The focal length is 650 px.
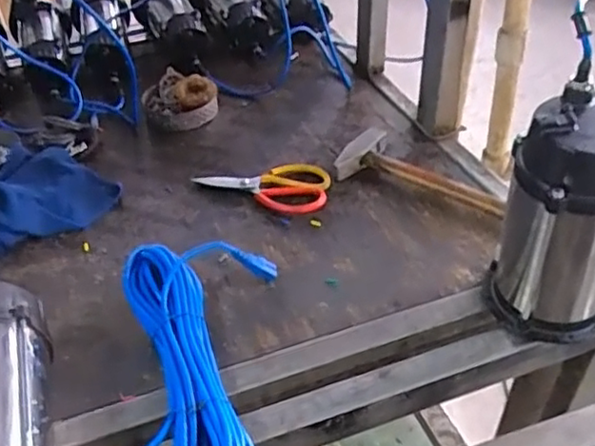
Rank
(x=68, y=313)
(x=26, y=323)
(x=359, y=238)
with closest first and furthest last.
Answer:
1. (x=26, y=323)
2. (x=68, y=313)
3. (x=359, y=238)

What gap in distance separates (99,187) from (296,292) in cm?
38.1

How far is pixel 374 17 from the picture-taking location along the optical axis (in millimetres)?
1103

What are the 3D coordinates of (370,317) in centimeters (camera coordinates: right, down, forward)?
(8.7, 11.2, 77.9)

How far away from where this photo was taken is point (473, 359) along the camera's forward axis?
72.9cm

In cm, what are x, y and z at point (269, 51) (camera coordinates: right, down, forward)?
(-5.5, -33.6, 126.8)

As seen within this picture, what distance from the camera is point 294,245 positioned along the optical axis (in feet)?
2.907

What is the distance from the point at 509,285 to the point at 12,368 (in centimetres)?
54.7

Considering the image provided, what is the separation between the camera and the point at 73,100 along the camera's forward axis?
1.185 meters

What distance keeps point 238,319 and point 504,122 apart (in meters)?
0.491

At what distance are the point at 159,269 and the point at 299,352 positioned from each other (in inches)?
7.79

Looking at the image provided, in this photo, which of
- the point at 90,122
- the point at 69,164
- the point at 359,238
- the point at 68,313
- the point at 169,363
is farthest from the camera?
the point at 90,122

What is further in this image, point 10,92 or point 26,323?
point 10,92

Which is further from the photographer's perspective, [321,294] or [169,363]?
[321,294]

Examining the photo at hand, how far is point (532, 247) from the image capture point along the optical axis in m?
0.704

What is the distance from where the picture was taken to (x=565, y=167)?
0.614 m

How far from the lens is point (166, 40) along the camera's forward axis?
49.70 inches

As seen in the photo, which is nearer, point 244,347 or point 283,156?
point 244,347

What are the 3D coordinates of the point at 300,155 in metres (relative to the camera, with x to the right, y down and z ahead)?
(0.004, -0.109, 1.047)

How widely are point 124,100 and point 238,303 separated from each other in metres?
0.575

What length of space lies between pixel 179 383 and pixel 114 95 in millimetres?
731

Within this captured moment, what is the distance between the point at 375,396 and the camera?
69.8 centimetres

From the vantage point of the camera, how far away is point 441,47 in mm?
964
